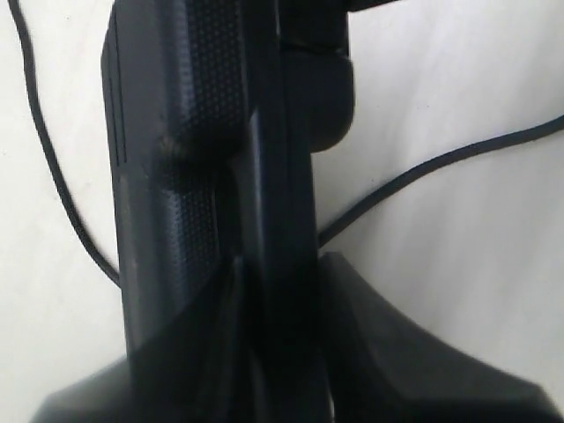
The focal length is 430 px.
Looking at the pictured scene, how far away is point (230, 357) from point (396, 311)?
0.109 ft

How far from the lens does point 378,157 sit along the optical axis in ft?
0.902

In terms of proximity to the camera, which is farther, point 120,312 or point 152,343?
point 120,312

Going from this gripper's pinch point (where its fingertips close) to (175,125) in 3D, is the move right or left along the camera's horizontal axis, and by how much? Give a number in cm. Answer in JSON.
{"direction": "left", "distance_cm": 2.5}

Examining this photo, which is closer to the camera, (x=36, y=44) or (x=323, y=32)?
(x=323, y=32)

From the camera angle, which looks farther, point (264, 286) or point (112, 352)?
point (112, 352)

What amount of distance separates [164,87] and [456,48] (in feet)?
0.705

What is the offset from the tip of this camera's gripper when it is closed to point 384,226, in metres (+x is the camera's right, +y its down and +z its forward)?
(0.064, -0.010, 0.155)

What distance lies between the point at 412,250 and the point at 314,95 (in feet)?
0.617

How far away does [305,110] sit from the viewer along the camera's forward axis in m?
0.106

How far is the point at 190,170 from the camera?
109 mm

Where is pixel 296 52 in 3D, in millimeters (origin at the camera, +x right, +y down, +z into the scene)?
(4, -34, 106)

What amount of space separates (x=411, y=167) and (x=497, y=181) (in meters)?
0.048

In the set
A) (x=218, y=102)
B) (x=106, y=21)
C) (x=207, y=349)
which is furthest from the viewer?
(x=106, y=21)

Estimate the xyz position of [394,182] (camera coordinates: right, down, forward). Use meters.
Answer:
(0.071, -0.006, 0.270)

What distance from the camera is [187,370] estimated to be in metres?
0.065

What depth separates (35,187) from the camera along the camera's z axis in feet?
1.188

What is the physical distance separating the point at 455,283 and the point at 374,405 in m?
0.223

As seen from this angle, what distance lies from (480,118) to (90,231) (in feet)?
0.959

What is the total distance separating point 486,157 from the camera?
25.5cm

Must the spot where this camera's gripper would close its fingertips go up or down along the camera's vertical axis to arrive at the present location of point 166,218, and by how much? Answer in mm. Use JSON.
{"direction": "up", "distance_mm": 25}

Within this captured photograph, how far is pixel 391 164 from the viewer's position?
273 mm

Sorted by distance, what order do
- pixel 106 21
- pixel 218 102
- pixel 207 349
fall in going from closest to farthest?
pixel 207 349, pixel 218 102, pixel 106 21

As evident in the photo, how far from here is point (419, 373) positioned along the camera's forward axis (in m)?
0.061

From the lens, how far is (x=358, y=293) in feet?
0.301

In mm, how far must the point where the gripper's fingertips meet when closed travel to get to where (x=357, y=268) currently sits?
169

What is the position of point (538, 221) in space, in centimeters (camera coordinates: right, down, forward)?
(14.6, 1.7, 24.8)
